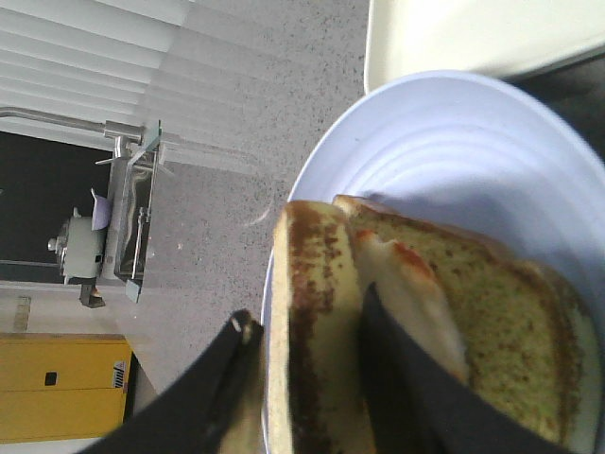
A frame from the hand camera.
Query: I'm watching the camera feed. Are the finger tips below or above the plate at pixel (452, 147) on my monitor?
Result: In the frame, the finger tips are below the plate at pixel (452, 147).
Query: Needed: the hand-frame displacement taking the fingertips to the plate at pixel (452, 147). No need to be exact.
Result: Right: 2 inches; up: 1 inch; forward: 3 inches.
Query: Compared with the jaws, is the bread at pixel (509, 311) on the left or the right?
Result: Right.
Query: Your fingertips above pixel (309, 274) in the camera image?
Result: No.
